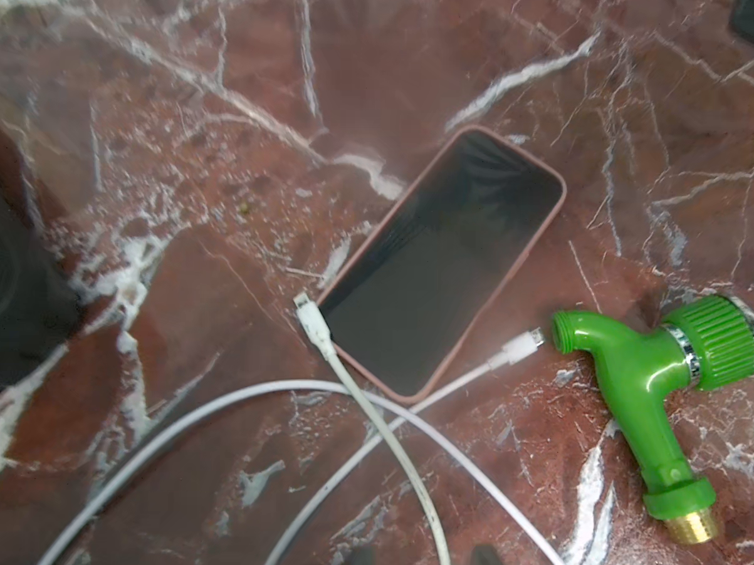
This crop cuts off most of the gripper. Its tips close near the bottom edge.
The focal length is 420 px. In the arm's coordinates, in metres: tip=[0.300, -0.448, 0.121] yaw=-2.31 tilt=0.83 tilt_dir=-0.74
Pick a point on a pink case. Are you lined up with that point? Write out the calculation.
Pink case: pixel (405, 399)
Going straight down, the gripper lands at: (418, 525)
Gap right in the picture ≈ -0.006 m
Gap up in the picture ≈ 0.054 m
Picture right, in the arm's axes = (cos(yaw), sin(yaw)) = (cos(-2.31), sin(-2.31)) = (-0.674, -0.739)
Picture up, in the arm's axes = (-sin(yaw), cos(yaw)) = (0.739, -0.674)
Move = gap right × picture right + gap up × picture up = -0.006 × (-0.674, -0.739) + 0.054 × (0.739, -0.674) = (0.044, -0.032) m
New position = tip + move = (0.300, -0.448) + (0.044, -0.032) = (0.344, -0.480) m
Length of the move = √(0.044² + (-0.032)²) = 0.054 m
Lined up (within 0.02 m)? 0.054 ≥ 0.02, so no
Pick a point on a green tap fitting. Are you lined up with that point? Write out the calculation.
Green tap fitting: pixel (706, 347)
Going straight down, the gripper lands at: (418, 525)
Gap right in the picture ≈ 0.126 m
Gap up in the picture ≈ 0.069 m
Picture right, in the arm's axes = (cos(yaw), sin(yaw)) = (cos(-2.31), sin(-2.31)) = (-0.674, -0.739)
Picture up, in the arm's axes = (-sin(yaw), cos(yaw)) = (0.739, -0.674)
Move = gap right × picture right + gap up × picture up = 0.126 × (-0.674, -0.739) + 0.069 × (0.739, -0.674) = (-0.034, -0.140) m
New position = tip + move = (0.300, -0.448) + (-0.034, -0.140) = (0.266, -0.588) m
Length of the move = √((-0.034)² + (-0.140)²) = 0.144 m
Lined up (within 0.02 m)? 0.144 ≥ 0.02, so no
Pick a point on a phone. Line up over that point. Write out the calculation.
Phone: pixel (410, 292)
Going straight down, the gripper lands at: (418, 525)
Gap right in the picture ≈ -0.004 m
Gap up in the picture ≈ 0.107 m
Picture right, in the arm's axes = (cos(yaw), sin(yaw)) = (cos(-2.31), sin(-2.31)) = (-0.674, -0.739)
Picture up, in the arm's axes = (-sin(yaw), cos(yaw)) = (0.739, -0.674)
Move = gap right × picture right + gap up × picture up = -0.004 × (-0.674, -0.739) + 0.107 × (0.739, -0.674) = (0.082, -0.069) m
New position = tip + move = (0.300, -0.448) + (0.082, -0.069) = (0.382, -0.517) m
Length of the move = √(0.082² + (-0.069)²) = 0.107 m
Lined up to begin with (within 0.02 m)? 0.107 ≥ 0.02, so no
